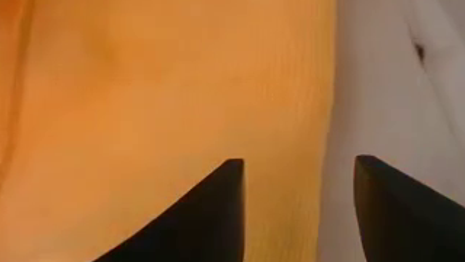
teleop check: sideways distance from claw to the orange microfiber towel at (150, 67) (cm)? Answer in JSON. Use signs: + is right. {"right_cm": -5.0}
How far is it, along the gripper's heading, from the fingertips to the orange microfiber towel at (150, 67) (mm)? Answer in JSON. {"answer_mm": 78}
